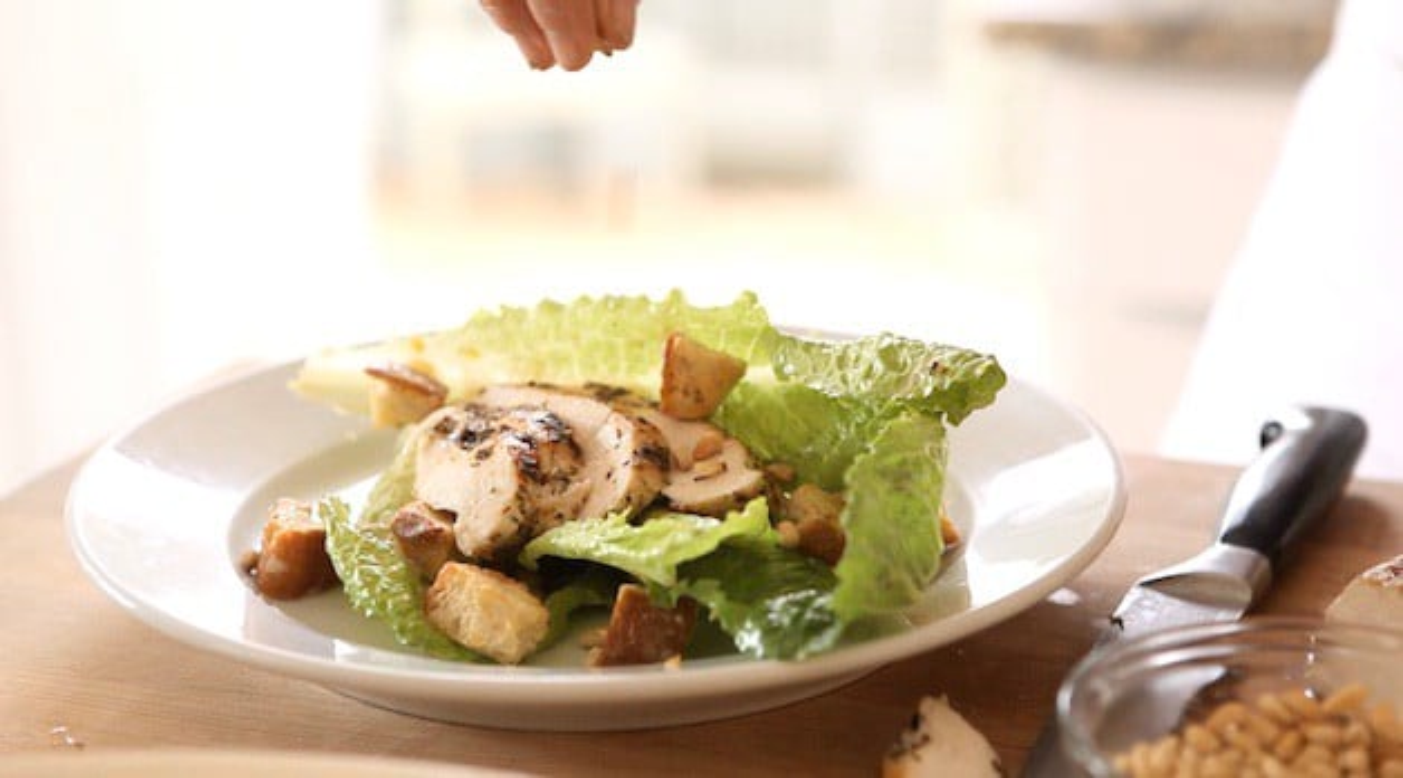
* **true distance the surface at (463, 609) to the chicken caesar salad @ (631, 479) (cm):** 5.9
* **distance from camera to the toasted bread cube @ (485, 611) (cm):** 64.2
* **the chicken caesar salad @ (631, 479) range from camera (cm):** 67.7
